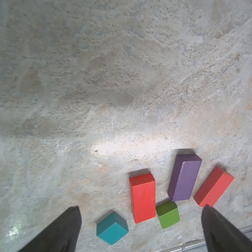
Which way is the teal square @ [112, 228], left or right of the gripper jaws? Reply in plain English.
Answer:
Aligning the TCP with the teal square @ [112, 228] requires a shift to the left.
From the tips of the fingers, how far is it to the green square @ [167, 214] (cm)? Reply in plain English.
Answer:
The green square @ [167, 214] lies roughly 11.9 centimetres from the fingertips.
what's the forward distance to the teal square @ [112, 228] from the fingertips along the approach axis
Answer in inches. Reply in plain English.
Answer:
Along the tool axis, the teal square @ [112, 228] sits beyond the tool tip by 1.6 inches.
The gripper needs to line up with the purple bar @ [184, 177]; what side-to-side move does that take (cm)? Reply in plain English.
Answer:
Laterally, the purple bar @ [184, 177] lies away from the gripper tips by 5.3 centimetres to the right.
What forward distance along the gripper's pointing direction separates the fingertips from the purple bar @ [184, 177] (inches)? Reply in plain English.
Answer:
Depth-wise, along the approach, the purple bar @ [184, 177] lies in front of the fingers by 2.7 inches.
